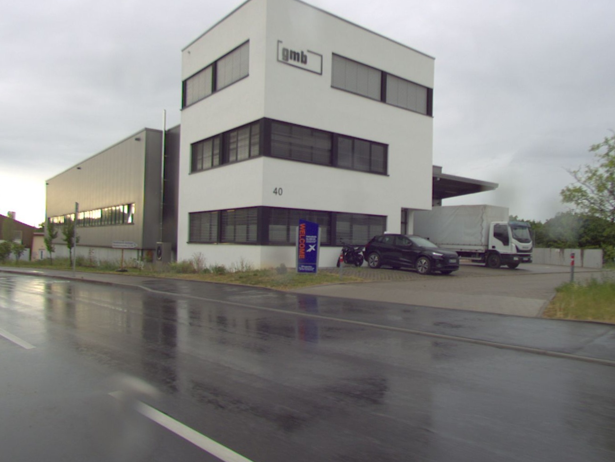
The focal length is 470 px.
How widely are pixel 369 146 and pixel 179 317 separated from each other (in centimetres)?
1393

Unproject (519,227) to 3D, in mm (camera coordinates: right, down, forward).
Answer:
(11604, -190, 25178)

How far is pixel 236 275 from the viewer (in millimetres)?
19364

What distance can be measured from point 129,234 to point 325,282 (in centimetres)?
2057

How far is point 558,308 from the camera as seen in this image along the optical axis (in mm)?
9332

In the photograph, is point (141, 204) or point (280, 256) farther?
point (141, 204)

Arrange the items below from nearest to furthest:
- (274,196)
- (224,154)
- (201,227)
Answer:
1. (274,196)
2. (224,154)
3. (201,227)

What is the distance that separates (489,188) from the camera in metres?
36.8

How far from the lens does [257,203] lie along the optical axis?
66.7ft

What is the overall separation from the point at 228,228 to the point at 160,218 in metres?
9.11

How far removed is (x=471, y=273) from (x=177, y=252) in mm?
16080

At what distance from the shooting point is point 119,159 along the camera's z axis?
34410mm

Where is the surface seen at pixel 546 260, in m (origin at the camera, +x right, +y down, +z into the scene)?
(17.12, 2.07, 32.99)

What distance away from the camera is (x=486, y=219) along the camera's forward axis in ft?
84.1

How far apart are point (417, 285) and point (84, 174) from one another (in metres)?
36.9

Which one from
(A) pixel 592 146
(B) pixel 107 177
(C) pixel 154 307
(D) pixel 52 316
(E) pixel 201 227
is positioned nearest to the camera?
(D) pixel 52 316

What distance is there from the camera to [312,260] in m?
17.3

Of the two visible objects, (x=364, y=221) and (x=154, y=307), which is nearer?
(x=364, y=221)

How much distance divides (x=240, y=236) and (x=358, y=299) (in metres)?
10.7

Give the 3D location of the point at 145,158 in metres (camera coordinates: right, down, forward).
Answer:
(-10.19, -4.39, 30.10)

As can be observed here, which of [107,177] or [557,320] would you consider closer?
[557,320]

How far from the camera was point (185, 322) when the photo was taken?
26.2 meters

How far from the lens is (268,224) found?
20.2 metres
